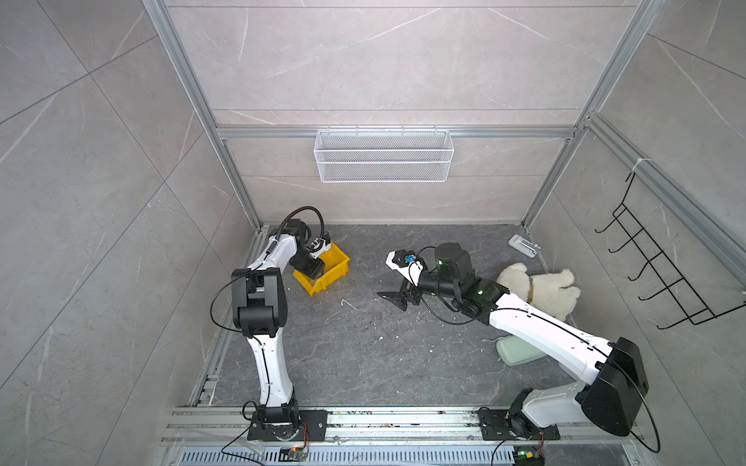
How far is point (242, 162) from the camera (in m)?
1.044
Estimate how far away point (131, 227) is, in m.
0.643
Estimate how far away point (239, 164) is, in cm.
105.0
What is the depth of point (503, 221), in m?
1.274
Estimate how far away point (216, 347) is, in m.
0.943
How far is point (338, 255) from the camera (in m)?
1.040
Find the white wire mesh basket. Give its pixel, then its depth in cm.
(342, 159), 102.9 cm
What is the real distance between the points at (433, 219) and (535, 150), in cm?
46.8
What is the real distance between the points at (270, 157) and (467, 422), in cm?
105.1
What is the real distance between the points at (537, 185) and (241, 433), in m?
1.245
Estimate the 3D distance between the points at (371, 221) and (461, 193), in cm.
40.0
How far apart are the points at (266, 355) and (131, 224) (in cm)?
43.2
